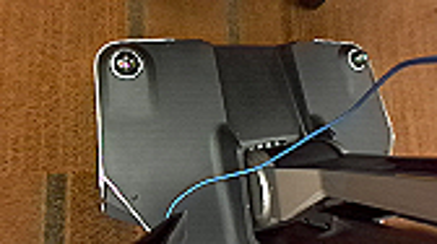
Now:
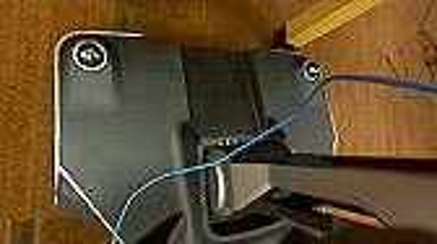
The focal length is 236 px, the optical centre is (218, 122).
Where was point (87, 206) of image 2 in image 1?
[131, 214]
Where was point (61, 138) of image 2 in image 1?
[103, 149]
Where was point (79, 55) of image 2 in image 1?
[116, 64]
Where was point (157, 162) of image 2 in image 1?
[196, 168]
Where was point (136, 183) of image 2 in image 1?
[176, 189]
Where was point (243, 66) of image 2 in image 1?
[280, 61]
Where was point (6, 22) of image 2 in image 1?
[53, 39]
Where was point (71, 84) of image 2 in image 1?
[110, 93]
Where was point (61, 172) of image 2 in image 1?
[105, 182]
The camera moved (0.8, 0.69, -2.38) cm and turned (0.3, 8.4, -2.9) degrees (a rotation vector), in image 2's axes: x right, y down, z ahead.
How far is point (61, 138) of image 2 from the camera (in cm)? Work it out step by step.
Same point in image 1: (103, 149)
Lens distortion: small
Corrected for the turn = (103, 149) rotated by (-0.3, -8.4, 2.9) degrees = (55, 145)
Parallax in y = 145 - 138 = 7 px, too small to triangulate
Depth ≈ 37.9 cm
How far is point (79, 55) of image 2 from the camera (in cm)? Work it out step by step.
Same point in image 1: (116, 64)
Lens distortion: small
Corrected for the turn = (116, 64) rotated by (-0.3, -8.4, 2.9) degrees = (75, 54)
Parallax in x = 75 - 79 = -4 px, too small to triangulate
Depth ≈ 40.8 cm
